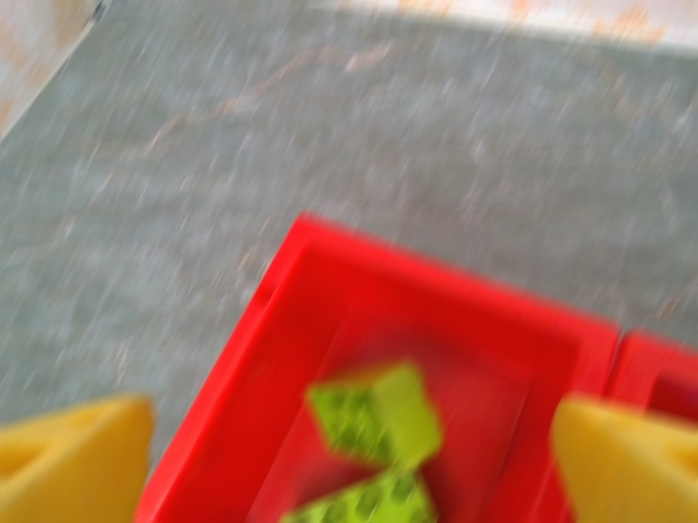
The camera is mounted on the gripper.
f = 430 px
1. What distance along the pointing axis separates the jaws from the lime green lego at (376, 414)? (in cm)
5.7
